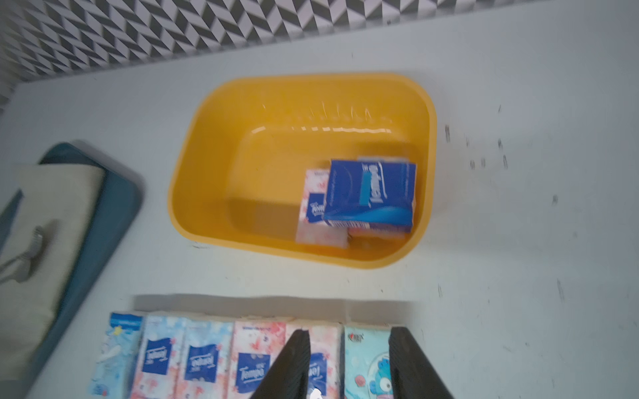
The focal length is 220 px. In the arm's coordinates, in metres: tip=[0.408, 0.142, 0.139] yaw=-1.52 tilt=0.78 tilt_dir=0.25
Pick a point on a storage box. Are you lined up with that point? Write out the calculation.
Storage box: at (193, 173)
Spot straight below the gripper: (358, 302)
Error right in the image ~ -0.165 m
Error up in the image ~ 0.119 m
Image right, in the arm's axes = (cos(yaw), sin(yaw)) = (cos(-1.52), sin(-1.52)) = (0.051, -0.999)
Image up, in the arm's axes = (-sin(yaw), cos(yaw)) = (0.999, 0.051)
Move = error right * image right + error up * image up = -0.165 * (0.051, -0.999) + 0.119 * (0.999, 0.051) = (0.110, 0.171) m
New position = tip + move = (0.408, 0.142) + (0.110, 0.171) = (0.518, 0.313) m
Distance to move = sqrt(0.110**2 + 0.171**2) = 0.203 m
Lined up (within 0.02 m)? 0.203 >= 0.02, so no
